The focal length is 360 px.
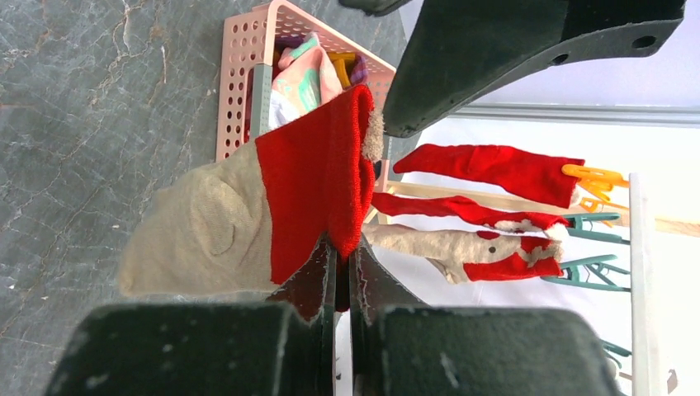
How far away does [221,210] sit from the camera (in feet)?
0.53

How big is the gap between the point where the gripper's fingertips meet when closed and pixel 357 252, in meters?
0.04

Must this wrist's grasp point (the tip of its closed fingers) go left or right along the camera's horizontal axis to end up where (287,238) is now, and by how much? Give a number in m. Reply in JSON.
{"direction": "left", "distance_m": 0.024}

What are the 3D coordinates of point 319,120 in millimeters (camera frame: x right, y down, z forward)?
(-11, -30, 137)

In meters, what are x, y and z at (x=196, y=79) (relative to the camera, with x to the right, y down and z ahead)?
(-0.156, -0.122, 0.363)

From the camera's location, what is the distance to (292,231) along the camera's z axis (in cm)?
14.7

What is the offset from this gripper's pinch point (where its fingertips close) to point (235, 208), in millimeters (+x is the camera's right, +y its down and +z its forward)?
(-49, -13, 10)

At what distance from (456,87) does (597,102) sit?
84.9cm

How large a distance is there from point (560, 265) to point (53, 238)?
40.9cm

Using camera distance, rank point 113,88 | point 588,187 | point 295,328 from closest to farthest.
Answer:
point 295,328 → point 113,88 → point 588,187

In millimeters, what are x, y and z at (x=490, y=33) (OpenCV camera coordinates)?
(59, -69, 146)

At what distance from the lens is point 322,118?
0.14 m

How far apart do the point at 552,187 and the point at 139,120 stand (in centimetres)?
42.6

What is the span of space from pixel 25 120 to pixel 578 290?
775 mm

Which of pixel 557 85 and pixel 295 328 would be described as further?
pixel 557 85

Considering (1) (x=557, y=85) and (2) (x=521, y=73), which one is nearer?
(2) (x=521, y=73)

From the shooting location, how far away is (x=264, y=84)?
333 millimetres

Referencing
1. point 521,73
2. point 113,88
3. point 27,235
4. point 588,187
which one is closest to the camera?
point 521,73

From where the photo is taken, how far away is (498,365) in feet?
0.10

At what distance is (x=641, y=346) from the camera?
0.805 ft

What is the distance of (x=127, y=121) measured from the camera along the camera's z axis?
313mm

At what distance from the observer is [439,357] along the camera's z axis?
31 mm

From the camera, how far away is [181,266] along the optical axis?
0.579 feet

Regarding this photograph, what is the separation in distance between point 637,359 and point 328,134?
26.9 cm

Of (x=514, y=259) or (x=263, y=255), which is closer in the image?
(x=263, y=255)

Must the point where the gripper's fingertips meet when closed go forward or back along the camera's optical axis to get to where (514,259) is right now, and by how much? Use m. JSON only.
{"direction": "forward", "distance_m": 0.163}

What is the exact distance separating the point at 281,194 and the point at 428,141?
844 mm
